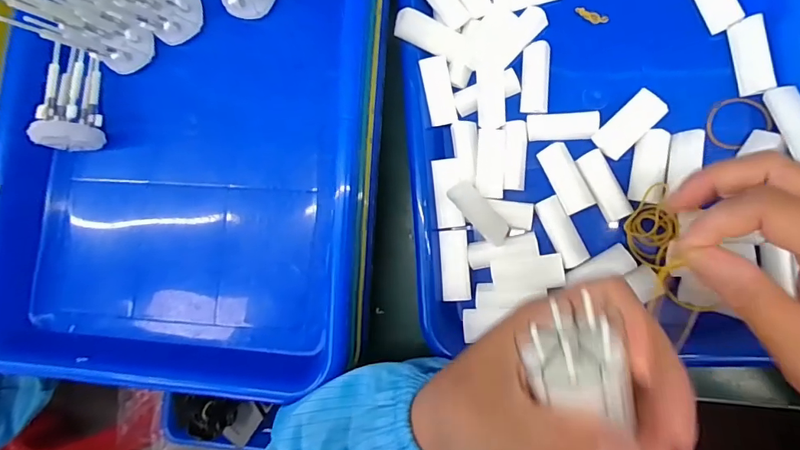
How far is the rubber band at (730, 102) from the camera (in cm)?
27.7
